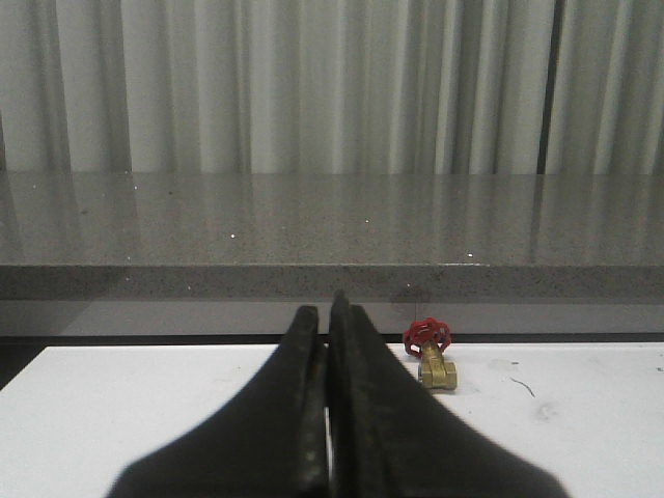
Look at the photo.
> Is point x=45, y=88 set back farther from the camera than point x=2, y=312? (yes/no)
yes
> Tell me how much more distant point x=81, y=106 is than point x=628, y=327.
51.6 centimeters
> Note to self: check how much farther point x=99, y=92 is from the camera than point x=408, y=393.
103.0 centimeters
> Can you tell how far point x=194, y=130 is from the camera?
114.2 centimeters
> dist point x=45, y=88 to point x=628, y=327?
117.4 centimeters
